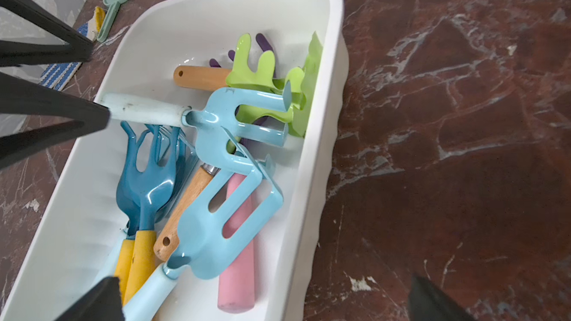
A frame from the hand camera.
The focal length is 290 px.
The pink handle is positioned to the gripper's left.
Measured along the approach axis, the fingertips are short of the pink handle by six centimetres.
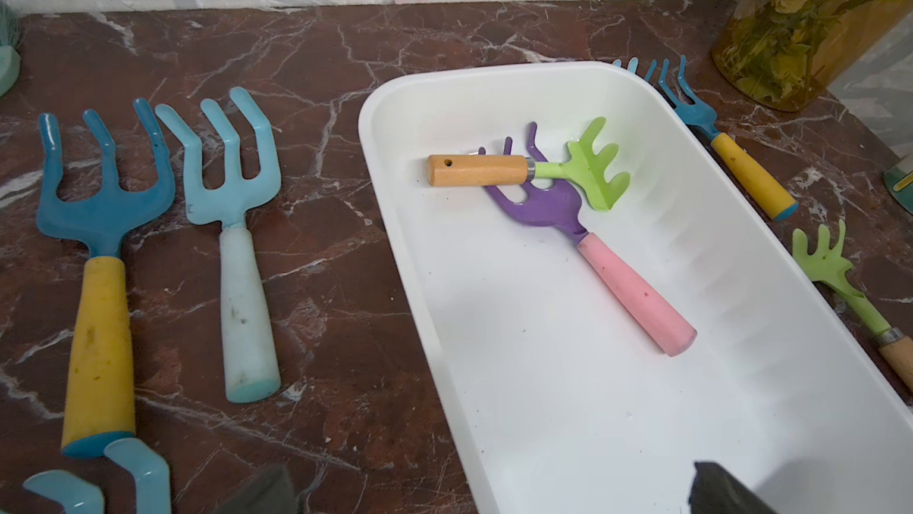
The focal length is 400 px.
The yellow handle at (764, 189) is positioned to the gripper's right.
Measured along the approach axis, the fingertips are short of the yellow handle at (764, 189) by thirty-two centimetres.
